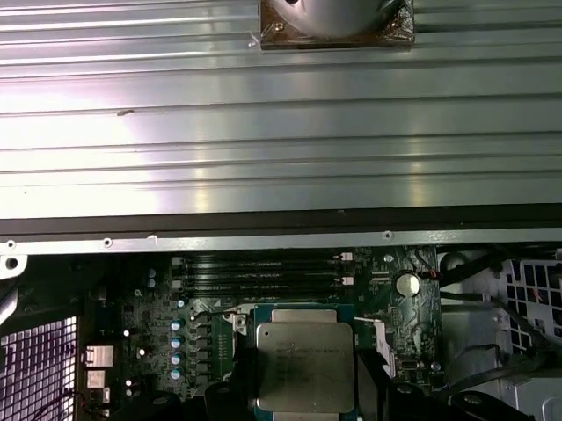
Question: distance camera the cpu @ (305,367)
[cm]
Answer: Around 15.1 centimetres.

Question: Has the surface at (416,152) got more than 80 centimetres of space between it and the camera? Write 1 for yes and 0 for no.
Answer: 0

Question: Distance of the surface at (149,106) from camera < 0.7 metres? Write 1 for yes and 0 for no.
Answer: 1

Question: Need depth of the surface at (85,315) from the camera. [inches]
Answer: Around 11.3 inches.

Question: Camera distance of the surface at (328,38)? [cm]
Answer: Around 36.0 centimetres.

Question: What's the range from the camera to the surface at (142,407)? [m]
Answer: Around 0.101 metres.

